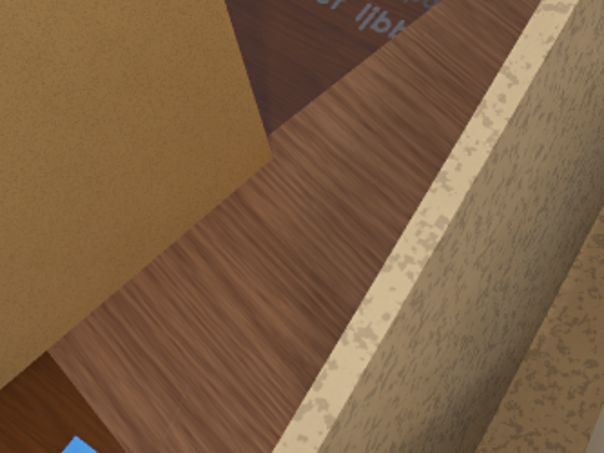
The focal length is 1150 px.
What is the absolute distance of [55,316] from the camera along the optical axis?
0.513 m

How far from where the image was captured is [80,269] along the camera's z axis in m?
0.503

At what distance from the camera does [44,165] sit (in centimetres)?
44.0

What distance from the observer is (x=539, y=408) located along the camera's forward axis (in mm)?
479

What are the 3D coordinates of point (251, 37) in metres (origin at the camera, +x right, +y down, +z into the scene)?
(-0.026, -0.099, 0.595)

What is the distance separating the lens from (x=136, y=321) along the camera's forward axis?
0.527 metres

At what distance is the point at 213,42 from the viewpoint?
46.4cm

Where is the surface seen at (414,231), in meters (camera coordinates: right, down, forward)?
(0.027, 0.001, 0.281)

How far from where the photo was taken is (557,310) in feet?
1.633

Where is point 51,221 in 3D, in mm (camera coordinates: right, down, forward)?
(-102, -2, 466)

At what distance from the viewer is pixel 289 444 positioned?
26.1 cm

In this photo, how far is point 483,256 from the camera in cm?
33.2
